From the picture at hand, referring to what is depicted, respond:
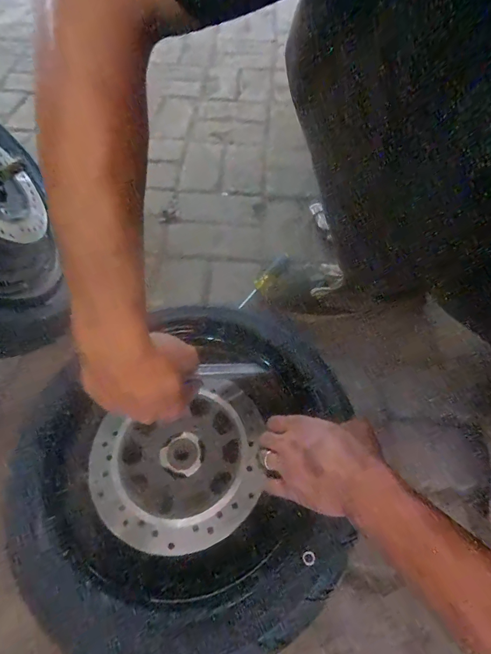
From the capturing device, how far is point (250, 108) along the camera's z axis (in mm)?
1060

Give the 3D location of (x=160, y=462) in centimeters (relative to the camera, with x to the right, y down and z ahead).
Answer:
(-10.7, 17.1, 45.2)

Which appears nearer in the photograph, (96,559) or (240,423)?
(96,559)

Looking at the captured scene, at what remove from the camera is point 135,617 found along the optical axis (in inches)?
13.81

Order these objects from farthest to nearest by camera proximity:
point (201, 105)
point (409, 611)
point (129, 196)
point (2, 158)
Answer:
point (201, 105)
point (2, 158)
point (409, 611)
point (129, 196)

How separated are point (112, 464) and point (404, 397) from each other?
453mm

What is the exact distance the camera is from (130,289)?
304 mm

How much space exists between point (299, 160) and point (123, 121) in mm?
731

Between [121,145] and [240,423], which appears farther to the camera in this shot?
[240,423]

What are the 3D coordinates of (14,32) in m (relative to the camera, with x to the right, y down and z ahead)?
(-0.796, -1.015, 1.235)

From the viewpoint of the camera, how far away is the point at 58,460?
0.438m

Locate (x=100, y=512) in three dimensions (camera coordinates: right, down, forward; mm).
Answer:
(-162, 209, 403)

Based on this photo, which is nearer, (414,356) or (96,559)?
(96,559)

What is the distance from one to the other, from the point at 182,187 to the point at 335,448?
74.6 cm

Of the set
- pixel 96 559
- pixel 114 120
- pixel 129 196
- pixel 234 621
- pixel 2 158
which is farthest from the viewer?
pixel 2 158

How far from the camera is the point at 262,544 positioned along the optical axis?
0.385m

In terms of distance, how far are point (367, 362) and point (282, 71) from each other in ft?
3.053

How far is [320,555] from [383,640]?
0.181 metres

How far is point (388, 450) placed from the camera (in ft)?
1.872

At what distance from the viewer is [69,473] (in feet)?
1.419

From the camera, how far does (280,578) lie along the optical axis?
0.363 metres

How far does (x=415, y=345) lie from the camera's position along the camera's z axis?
1.961ft

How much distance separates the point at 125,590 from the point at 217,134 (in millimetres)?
998
